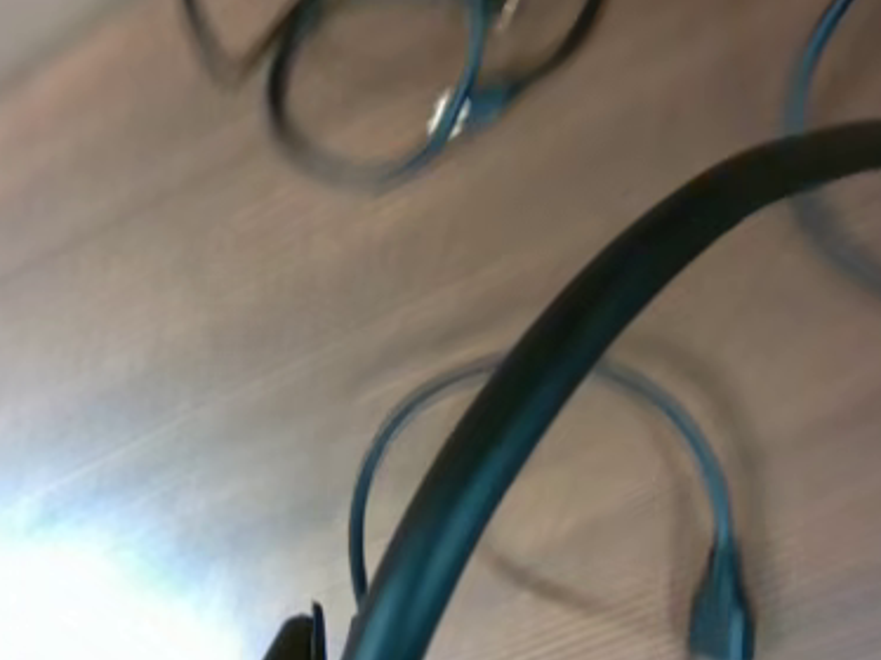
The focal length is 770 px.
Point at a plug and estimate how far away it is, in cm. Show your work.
Position in the image: (719, 637)
Opposite edges: (691, 623), (752, 623)
Size in the image = 752 - 691 = 61 px
Actual size: about 2.0 cm
Depth = focal length * actual size / size in the image = 770 * 2.0 / 61 = 25.2 cm
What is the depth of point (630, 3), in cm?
31.6
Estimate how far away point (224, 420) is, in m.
0.346
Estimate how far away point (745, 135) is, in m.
0.294
